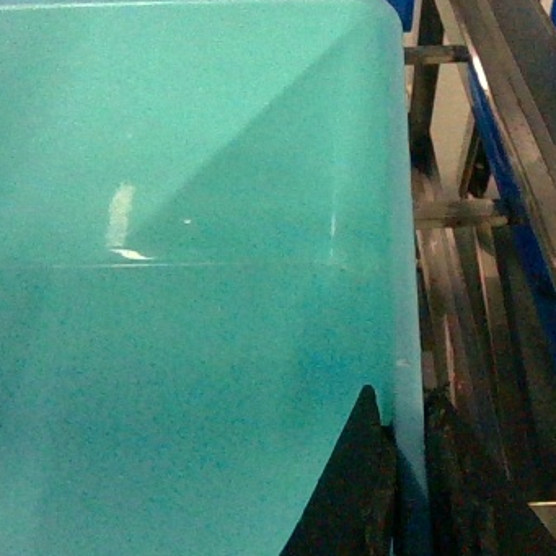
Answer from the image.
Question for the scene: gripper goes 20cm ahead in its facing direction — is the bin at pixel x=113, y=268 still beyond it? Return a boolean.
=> False
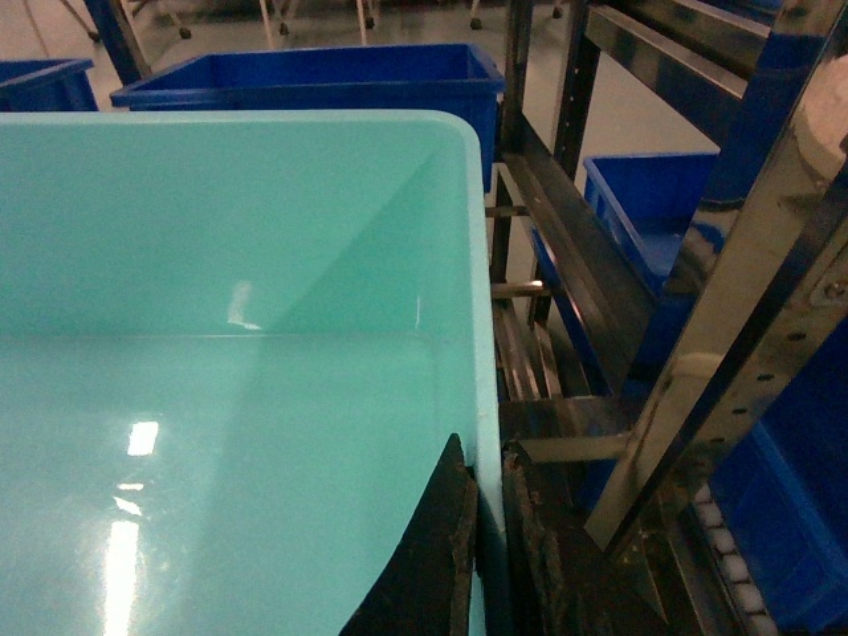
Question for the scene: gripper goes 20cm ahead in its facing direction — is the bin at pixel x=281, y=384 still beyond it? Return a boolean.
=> False
